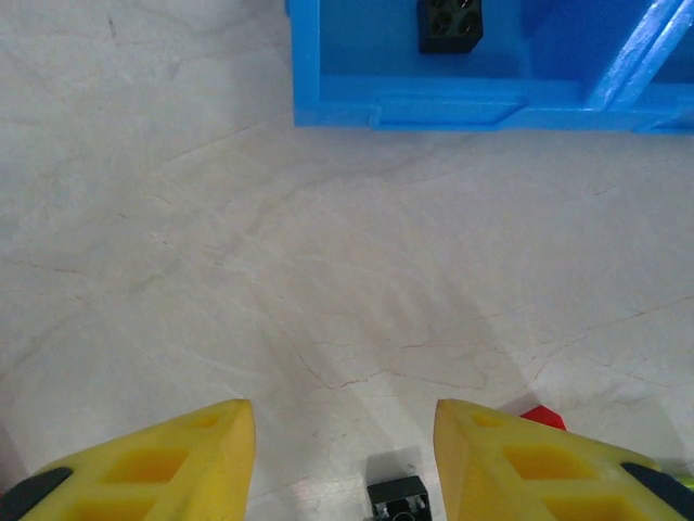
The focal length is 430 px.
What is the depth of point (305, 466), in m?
0.245
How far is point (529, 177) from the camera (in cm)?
26.1
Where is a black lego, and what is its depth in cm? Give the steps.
Location: (449, 24)
Opposite edges: (418, 27), (482, 27)
Size in pixels = 482 - 418 = 64 px
Physical size ~ 3.6 cm
Depth = focal length * physical size / size in pixels = 430 * 3.6 / 64 = 24.2 cm
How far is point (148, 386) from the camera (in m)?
0.239
